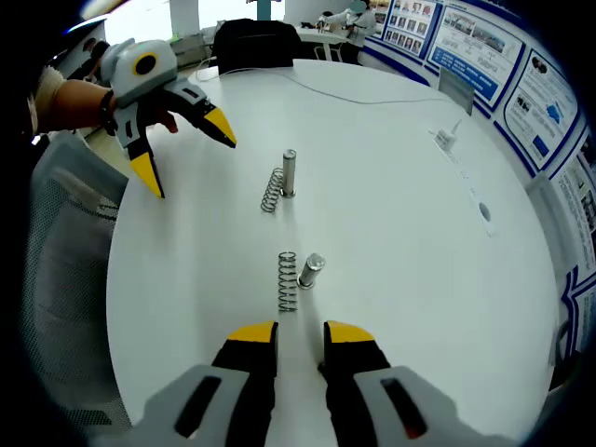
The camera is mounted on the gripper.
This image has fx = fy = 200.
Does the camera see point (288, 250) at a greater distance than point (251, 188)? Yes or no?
no

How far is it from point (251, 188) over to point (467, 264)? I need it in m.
roughly 0.293 m

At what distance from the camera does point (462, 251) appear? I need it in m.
roughly 0.201 m

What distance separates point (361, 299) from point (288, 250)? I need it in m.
roughly 0.082 m

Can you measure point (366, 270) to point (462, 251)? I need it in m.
roughly 0.158 m

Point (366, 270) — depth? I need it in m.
roughly 0.180 m

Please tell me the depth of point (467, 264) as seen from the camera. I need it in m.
roughly 0.194 m

